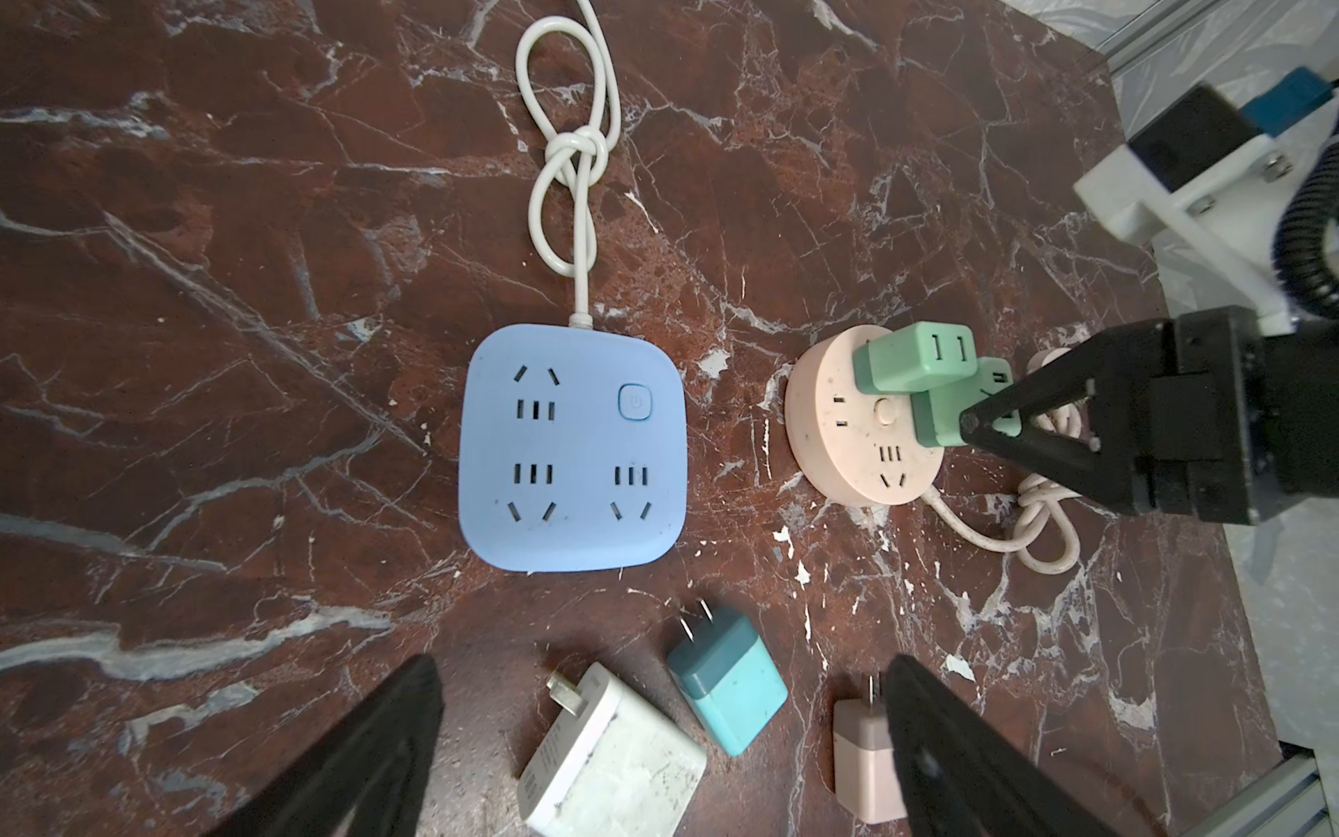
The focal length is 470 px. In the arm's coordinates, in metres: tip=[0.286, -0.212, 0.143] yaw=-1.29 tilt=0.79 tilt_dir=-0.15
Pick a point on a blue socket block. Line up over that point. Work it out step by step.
Blue socket block: at (572, 448)
Spot straight below the gripper: (548, 604)
Error right in the picture: about 0.002 m
Error up in the picture: about 0.063 m
Picture right, in the arm's axes = (cos(yaw), sin(yaw)) = (cos(-1.29), sin(-1.29)) = (0.277, -0.961)
Picture up, in the arm's axes = (-sin(yaw), cos(yaw)) = (0.961, 0.277)
Move = error right * picture right + error up * picture up = 0.002 * (0.277, -0.961) + 0.063 * (0.961, 0.277) = (0.061, 0.016) m
Goal = tip + move = (0.286, -0.212) + (0.061, 0.016) = (0.347, -0.196) m
Length of the move = sqrt(0.061^2 + 0.016^2) = 0.063 m
Lined up before moving (within 0.02 m)? 0.063 >= 0.02, so no
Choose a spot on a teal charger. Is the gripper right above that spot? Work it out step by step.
Teal charger: at (727, 689)
Spot straight below the gripper: (548, 604)
Error right in the picture: about 0.076 m
Error up in the picture: about -0.035 m
Picture right, in the arm's axes = (cos(yaw), sin(yaw)) = (cos(-1.29), sin(-1.29)) = (0.277, -0.961)
Picture up, in the arm's axes = (-sin(yaw), cos(yaw)) = (0.961, 0.277)
Move = error right * picture right + error up * picture up = 0.076 * (0.277, -0.961) + (-0.035) * (0.961, 0.277) = (-0.013, -0.083) m
Goal = tip + move = (0.286, -0.212) + (-0.013, -0.083) = (0.273, -0.295) m
Length of the move = sqrt((-0.013)^2 + (-0.083)^2) = 0.084 m
Lined up (within 0.02 m)? 0.084 >= 0.02, so no
